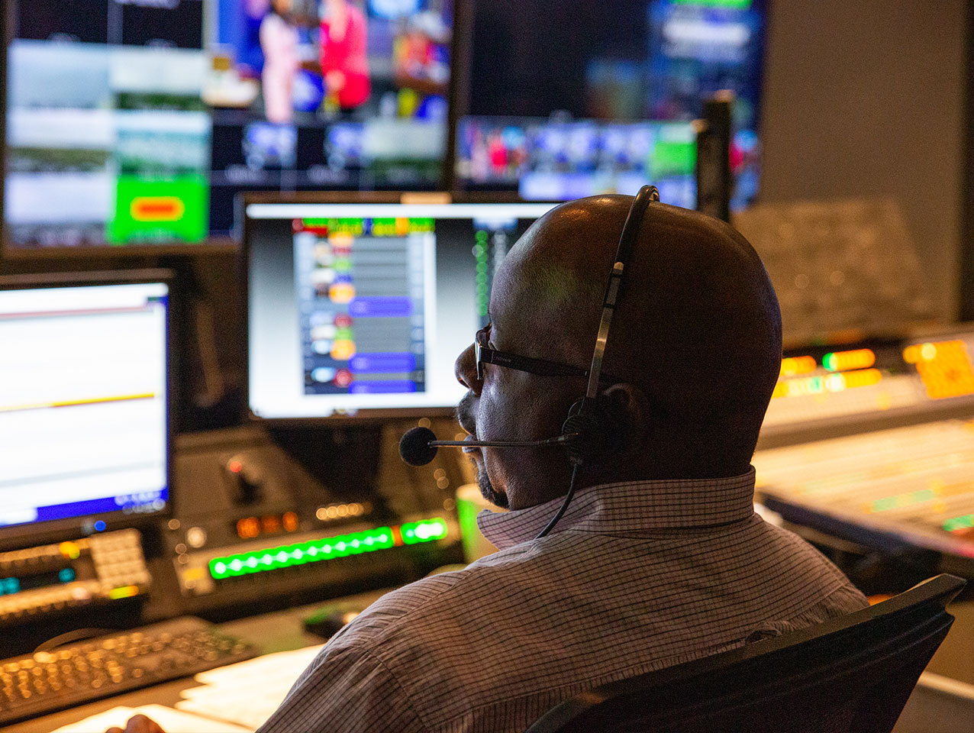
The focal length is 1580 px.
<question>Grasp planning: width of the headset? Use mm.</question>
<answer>140</answer>
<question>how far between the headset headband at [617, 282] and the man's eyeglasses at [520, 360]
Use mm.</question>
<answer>111</answer>
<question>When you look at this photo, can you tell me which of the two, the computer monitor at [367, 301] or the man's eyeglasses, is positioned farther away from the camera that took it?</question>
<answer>computer monitor</answer>
